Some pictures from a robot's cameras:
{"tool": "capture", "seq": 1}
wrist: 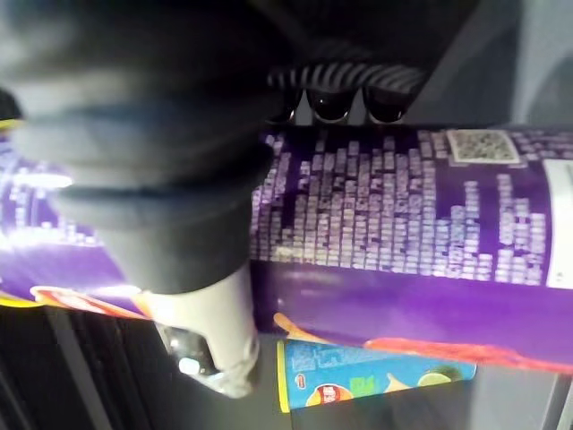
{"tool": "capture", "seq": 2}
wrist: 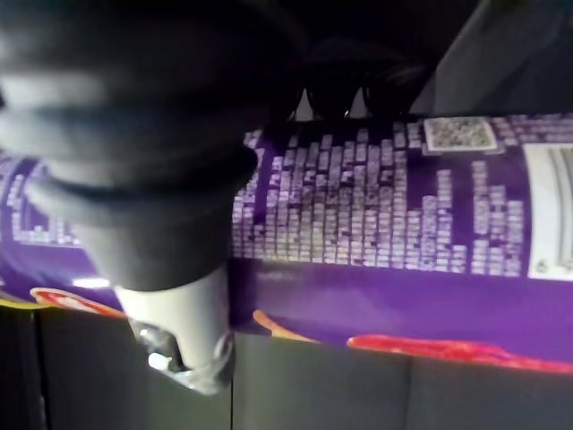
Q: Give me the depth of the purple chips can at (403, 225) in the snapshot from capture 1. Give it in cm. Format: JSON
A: {"estimate_cm": 7}
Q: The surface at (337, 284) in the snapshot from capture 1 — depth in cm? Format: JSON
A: {"estimate_cm": 8}
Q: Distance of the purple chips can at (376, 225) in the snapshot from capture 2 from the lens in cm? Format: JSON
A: {"estimate_cm": 7}
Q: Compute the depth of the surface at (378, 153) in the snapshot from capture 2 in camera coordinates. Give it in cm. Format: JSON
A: {"estimate_cm": 8}
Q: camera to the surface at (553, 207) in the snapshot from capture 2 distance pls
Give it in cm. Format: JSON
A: {"estimate_cm": 6}
